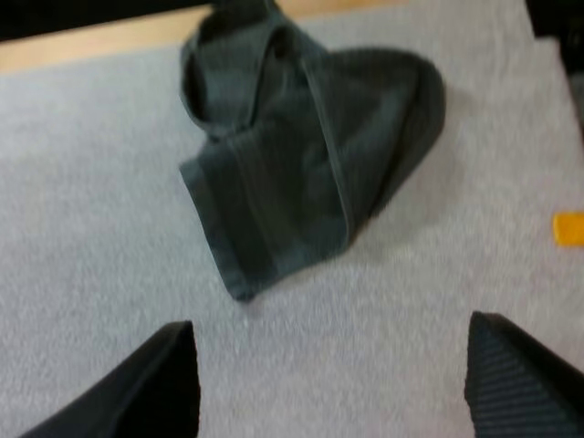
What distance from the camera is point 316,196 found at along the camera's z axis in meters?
0.493

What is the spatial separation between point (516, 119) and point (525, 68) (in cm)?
6.4

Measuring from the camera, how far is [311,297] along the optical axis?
465mm

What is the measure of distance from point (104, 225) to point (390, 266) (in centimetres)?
28.4

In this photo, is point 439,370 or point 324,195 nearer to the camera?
point 439,370

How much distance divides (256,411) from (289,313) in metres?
0.081

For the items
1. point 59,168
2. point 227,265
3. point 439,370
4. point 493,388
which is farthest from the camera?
point 59,168

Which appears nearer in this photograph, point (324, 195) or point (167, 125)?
point (324, 195)

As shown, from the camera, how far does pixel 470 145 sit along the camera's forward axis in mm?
513

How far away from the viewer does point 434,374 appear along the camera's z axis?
41.3 cm

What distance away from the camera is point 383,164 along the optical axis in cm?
48.6

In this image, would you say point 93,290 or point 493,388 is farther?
point 93,290

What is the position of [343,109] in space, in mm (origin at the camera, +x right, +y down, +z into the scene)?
(40, -105, 491)

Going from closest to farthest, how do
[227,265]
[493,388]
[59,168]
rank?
[493,388], [227,265], [59,168]

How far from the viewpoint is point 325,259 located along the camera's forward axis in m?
0.475

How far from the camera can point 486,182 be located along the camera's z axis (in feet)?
1.605

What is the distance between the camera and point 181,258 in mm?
512

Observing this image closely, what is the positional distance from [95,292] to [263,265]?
16.1 cm

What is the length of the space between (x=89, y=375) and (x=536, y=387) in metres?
0.446

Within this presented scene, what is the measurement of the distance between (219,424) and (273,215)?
0.179 m

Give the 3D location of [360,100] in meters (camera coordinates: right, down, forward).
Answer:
(0.056, -0.114, 0.502)

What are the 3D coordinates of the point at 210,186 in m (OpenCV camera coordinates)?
(-0.076, -0.036, 0.480)

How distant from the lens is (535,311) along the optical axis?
423 millimetres
